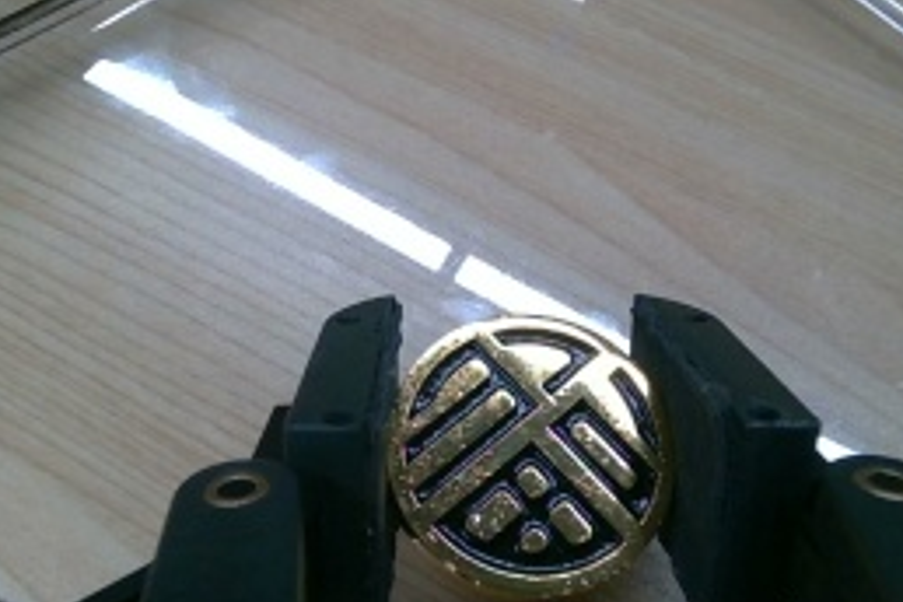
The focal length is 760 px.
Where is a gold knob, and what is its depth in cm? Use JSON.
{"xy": [530, 460], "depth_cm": 7.8}
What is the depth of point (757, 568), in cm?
7.0
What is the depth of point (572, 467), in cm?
7.8
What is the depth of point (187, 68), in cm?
15.3
